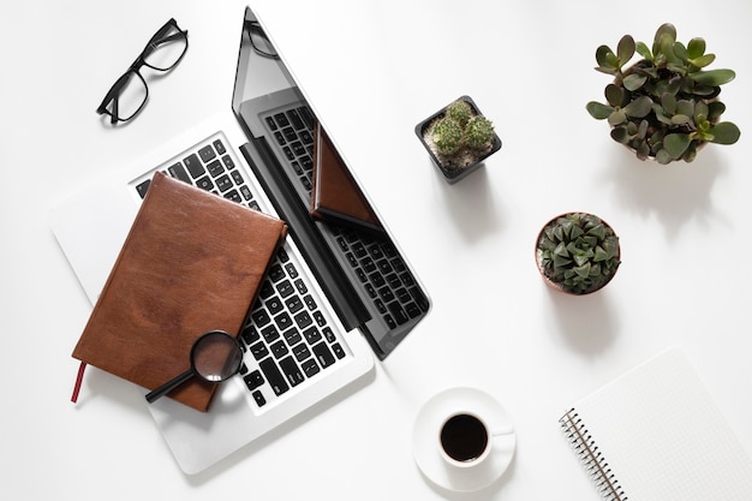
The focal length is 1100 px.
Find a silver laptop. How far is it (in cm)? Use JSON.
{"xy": [303, 282], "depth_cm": 117.1}
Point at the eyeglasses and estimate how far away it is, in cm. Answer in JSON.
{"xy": [136, 82], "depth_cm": 122.7}
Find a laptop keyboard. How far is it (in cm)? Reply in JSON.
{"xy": [282, 293], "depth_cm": 117.1}
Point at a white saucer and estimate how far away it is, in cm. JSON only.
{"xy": [431, 440], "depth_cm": 116.4}
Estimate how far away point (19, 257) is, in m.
1.21
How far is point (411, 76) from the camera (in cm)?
122.0
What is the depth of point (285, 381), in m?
1.16
